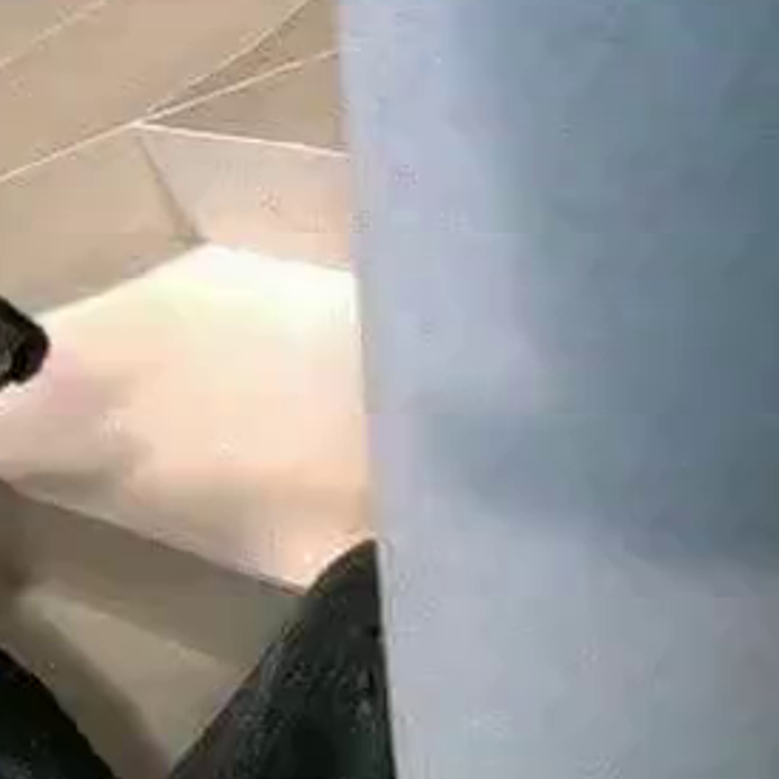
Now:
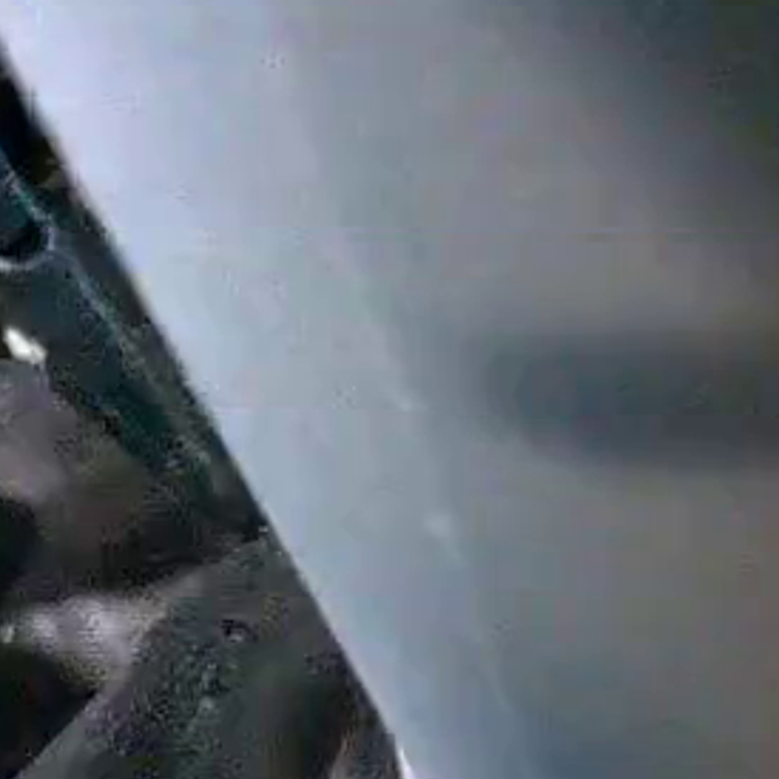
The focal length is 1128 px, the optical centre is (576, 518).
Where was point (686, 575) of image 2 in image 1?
out of view
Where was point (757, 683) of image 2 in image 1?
out of view
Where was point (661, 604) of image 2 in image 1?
out of view
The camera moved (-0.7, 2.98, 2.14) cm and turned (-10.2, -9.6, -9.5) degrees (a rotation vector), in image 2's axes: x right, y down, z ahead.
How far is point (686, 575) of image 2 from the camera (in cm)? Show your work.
Match in image 1: out of view, so can't triangulate
Estimated depth ≈ 4.7 cm
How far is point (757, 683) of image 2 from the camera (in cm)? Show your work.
Match in image 1: out of view, so can't triangulate
Estimated depth ≈ 5.1 cm
